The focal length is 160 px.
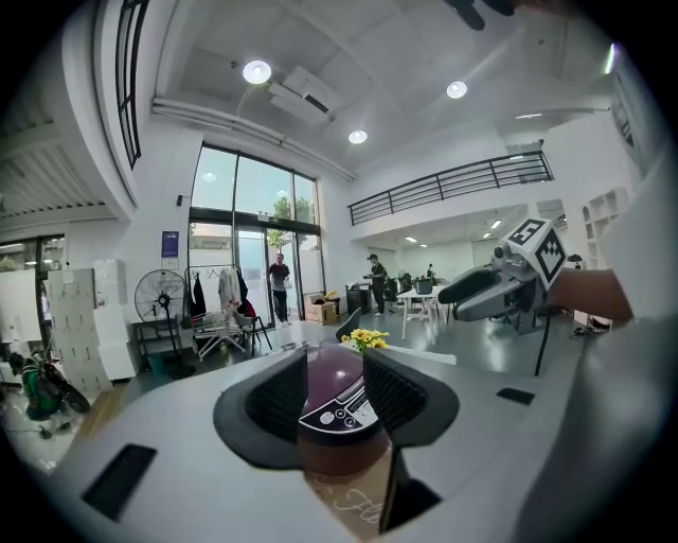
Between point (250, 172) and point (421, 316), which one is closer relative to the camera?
point (421, 316)

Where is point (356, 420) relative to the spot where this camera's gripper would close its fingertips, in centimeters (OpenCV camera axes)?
(2.7, 18.3, 8.9)

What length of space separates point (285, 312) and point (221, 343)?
1698 millimetres

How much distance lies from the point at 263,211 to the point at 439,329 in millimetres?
4679

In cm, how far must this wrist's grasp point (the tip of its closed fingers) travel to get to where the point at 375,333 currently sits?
66.4

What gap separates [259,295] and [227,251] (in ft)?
3.94

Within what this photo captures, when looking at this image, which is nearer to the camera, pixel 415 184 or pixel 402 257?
pixel 415 184

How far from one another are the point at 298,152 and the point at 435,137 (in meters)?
4.16

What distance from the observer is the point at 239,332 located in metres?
2.54

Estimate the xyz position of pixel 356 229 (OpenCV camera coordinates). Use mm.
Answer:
(789, -1506, 5539)

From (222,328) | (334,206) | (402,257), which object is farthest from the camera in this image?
(402,257)

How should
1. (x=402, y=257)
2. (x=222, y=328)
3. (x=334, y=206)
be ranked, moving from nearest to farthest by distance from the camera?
1. (x=222, y=328)
2. (x=334, y=206)
3. (x=402, y=257)

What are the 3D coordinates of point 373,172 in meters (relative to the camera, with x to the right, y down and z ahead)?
(1.365, -3.471, 4.965)

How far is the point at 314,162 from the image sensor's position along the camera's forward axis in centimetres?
449.0

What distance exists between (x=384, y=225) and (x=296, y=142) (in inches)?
138.98

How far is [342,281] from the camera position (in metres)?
5.14

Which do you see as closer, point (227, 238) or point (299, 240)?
point (227, 238)

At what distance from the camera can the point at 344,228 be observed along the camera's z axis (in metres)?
5.43

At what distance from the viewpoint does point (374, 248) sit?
6.80 metres

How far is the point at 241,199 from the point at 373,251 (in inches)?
206.12

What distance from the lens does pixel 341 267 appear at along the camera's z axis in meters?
5.16

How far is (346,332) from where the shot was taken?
1.44m

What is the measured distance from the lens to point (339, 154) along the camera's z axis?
15.946 ft

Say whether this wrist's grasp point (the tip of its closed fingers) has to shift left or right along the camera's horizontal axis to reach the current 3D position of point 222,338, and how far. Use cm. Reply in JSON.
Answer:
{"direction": "left", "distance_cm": 170.2}

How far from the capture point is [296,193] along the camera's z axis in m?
4.47

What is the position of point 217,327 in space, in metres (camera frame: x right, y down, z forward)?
(-2.081, 0.988, 2.413)

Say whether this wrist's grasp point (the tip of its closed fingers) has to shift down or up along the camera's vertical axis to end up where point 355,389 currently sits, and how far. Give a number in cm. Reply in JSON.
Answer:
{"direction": "down", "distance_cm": 16.6}
